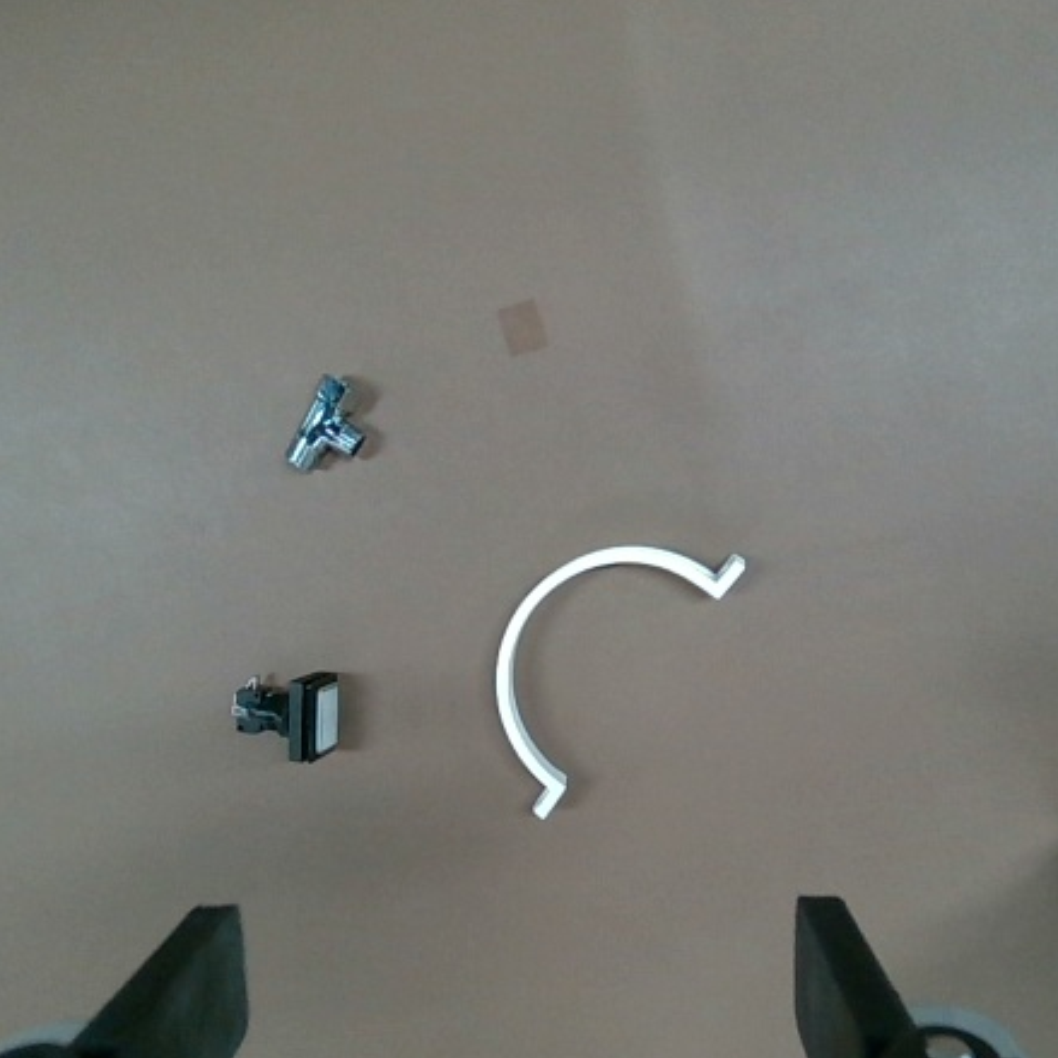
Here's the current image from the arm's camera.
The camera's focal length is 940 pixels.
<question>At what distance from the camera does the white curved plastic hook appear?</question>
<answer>It's roughly 55.6cm from the lens.</answer>
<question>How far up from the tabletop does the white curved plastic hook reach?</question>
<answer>Its top is 2.0cm up.</answer>
